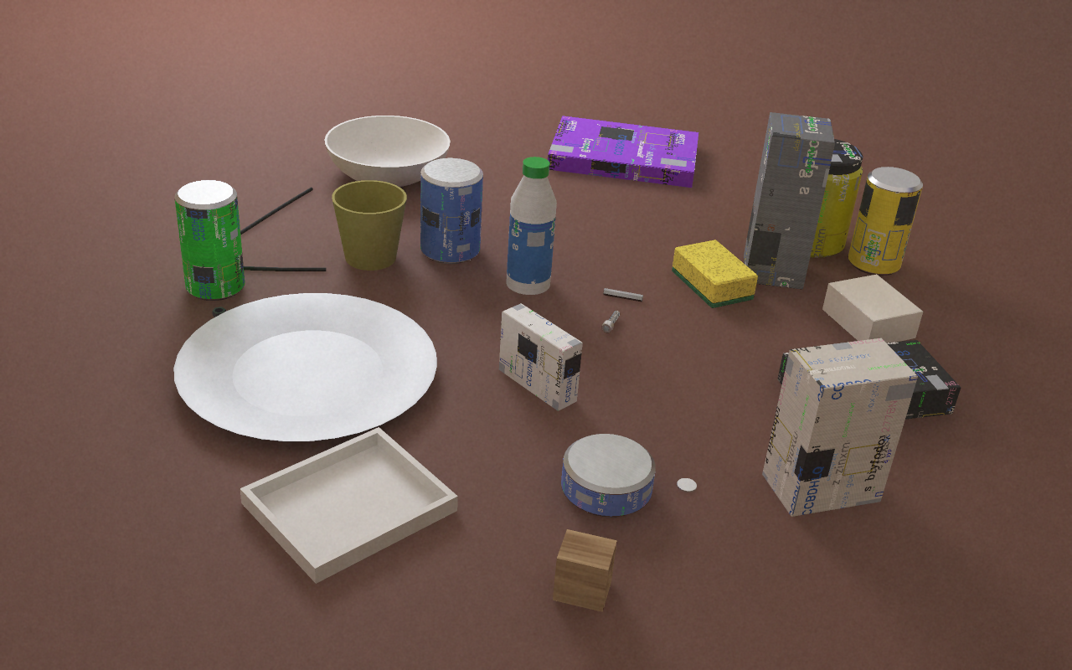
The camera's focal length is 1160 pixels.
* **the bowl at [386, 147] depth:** 5.4 ft.
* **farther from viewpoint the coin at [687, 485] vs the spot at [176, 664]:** The coin at [687, 485].
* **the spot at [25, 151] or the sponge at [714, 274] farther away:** The spot at [25, 151].
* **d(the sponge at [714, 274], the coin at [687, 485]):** 1.2 ft.
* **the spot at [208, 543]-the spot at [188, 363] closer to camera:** The spot at [208, 543].
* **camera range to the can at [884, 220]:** 4.6 ft.
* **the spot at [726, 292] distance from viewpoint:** 4.5 ft.
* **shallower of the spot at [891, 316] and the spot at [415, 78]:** The spot at [891, 316].
